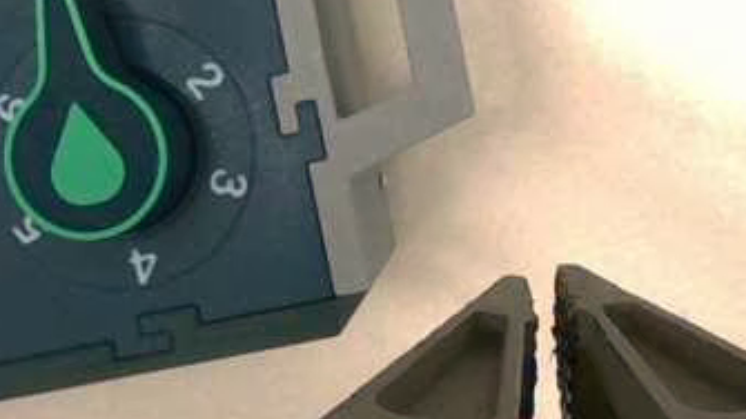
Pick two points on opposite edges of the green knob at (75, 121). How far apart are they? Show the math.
Physical size ≈ 4.0 cm
Edges: (7, 179), (130, 76)
Size in pixels = sqrt((130 - 7)^2 + (179 - 76)^2) = 160 px
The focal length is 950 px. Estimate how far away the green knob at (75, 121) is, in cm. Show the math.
Depth = focal length * physical size / size in pixels = 950 * 4.0 / 160 = 23.8 cm
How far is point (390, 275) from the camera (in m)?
0.343
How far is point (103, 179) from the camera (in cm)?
23.4
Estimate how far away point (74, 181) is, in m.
0.234
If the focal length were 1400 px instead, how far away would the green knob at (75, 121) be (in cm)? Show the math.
Depth = focal length * physical size / size in pixels = 1400 * 4.0 / 160 = 35.0 cm
